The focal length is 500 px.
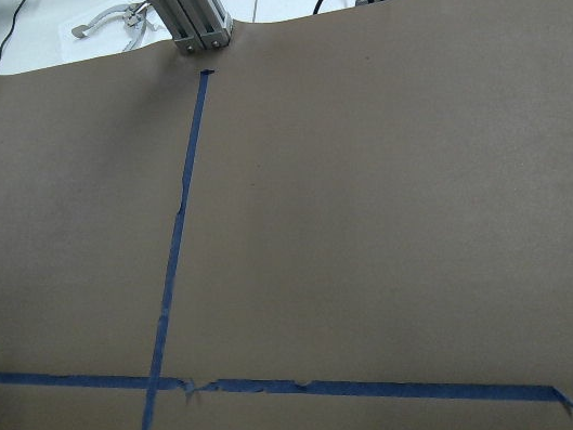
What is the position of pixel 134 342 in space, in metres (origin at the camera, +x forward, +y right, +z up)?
(0.448, -0.136, -0.115)

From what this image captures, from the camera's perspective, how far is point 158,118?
56.3 centimetres

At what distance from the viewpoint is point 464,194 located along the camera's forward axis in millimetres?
417

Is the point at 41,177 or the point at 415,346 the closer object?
the point at 415,346

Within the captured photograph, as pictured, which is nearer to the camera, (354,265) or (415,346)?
(415,346)

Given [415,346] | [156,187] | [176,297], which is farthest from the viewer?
[156,187]

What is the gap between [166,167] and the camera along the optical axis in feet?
1.73

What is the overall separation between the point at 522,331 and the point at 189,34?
1.469 ft

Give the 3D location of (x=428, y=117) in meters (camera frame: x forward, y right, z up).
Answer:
(0.460, 0.130, 0.089)

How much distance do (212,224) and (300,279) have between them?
108 mm

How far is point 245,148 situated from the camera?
508 millimetres

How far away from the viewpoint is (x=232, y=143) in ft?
1.69

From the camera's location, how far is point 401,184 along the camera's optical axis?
0.44 m

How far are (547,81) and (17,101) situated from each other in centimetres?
62.3

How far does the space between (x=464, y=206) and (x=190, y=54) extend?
36.5 cm

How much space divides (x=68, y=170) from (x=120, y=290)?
17.9 centimetres

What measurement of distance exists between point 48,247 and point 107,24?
478mm

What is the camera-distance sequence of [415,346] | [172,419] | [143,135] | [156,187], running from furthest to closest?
[143,135] → [156,187] → [172,419] → [415,346]

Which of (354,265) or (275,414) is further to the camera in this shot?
(354,265)

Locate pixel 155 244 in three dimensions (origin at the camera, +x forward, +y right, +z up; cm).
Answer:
(48.9, -12.8, -2.9)

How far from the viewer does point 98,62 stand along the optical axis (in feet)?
2.10

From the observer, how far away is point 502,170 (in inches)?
16.40

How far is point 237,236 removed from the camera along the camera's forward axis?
0.47m
